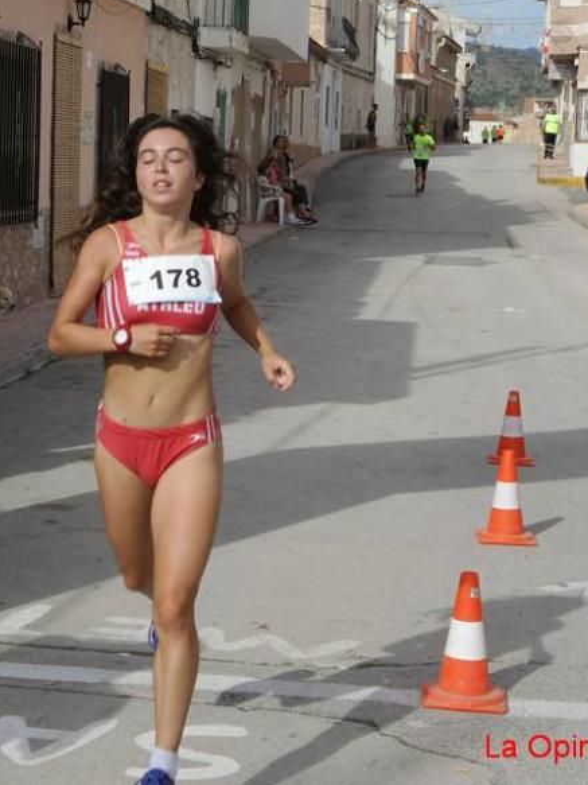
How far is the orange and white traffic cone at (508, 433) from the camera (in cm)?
858.6
